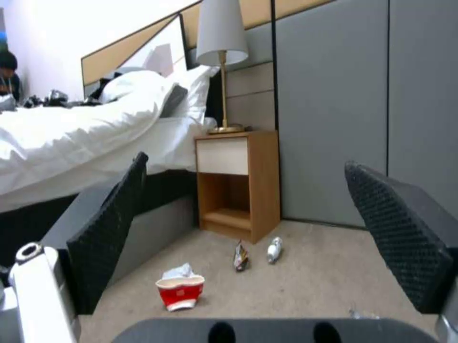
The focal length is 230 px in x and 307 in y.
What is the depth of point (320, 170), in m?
1.311
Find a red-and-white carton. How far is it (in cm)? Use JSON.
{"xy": [181, 292], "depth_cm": 78.0}
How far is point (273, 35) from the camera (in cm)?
137.3
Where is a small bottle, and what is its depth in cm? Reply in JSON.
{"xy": [274, 250], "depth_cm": 100.1}
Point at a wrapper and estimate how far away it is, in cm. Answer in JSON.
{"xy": [241, 256], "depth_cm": 99.9}
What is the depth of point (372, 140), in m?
1.157
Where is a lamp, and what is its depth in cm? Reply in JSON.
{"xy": [222, 57], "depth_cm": 135.3}
